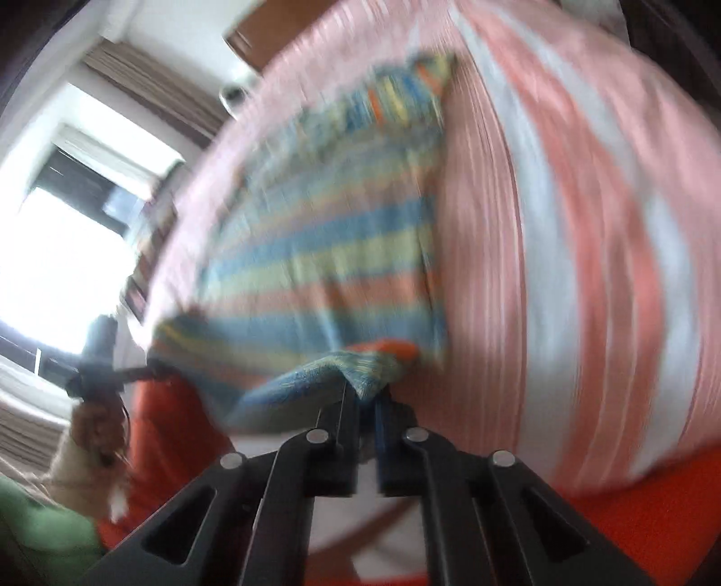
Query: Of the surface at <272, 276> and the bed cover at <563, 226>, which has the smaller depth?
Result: The bed cover at <563, 226> is closest.
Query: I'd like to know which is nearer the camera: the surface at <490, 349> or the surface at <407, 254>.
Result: The surface at <490, 349>, by the look of it.
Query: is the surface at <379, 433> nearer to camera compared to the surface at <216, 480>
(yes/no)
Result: no
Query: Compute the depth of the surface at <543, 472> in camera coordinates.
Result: The camera is 0.085 m from the surface at <543, 472>.
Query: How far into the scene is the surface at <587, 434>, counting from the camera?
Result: Approximately 0.078 m.
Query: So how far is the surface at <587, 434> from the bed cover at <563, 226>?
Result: approx 0.100 m
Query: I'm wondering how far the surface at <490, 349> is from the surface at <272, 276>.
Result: About 0.202 m apart.
